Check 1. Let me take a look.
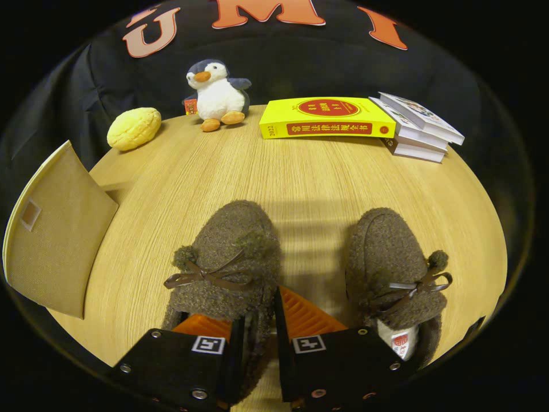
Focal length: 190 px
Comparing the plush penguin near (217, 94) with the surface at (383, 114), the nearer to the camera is the surface at (383, 114).
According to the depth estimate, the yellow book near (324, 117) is 30 cm from the camera.
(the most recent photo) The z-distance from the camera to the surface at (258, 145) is 33 cm.
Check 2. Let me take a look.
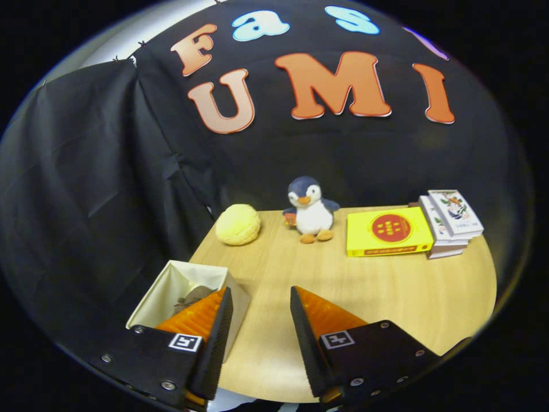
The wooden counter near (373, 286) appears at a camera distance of 39 cm.
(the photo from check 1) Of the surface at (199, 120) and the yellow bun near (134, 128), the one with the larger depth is the surface at (199, 120).
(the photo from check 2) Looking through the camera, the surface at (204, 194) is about 109 cm away.
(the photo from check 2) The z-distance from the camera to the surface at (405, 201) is 67 cm.
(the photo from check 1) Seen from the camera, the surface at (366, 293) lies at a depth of 11 cm.
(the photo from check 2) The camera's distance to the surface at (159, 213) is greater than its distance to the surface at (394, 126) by 43 cm.
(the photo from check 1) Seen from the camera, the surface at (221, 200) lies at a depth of 25 cm.
